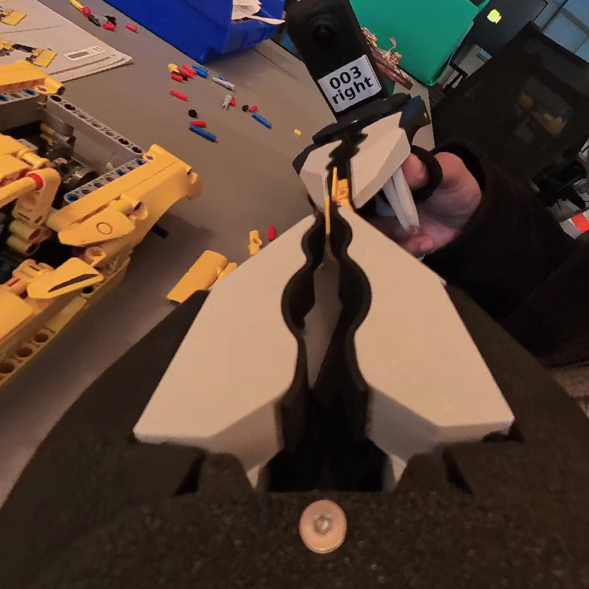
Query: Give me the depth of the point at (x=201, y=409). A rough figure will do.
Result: roughly 7 centimetres
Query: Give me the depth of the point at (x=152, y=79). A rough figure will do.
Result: roughly 37 centimetres
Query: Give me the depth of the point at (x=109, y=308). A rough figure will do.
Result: roughly 21 centimetres
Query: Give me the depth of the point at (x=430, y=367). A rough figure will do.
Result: roughly 8 centimetres
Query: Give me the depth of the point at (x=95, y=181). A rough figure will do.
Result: roughly 19 centimetres
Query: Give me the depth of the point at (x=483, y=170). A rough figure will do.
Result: roughly 32 centimetres
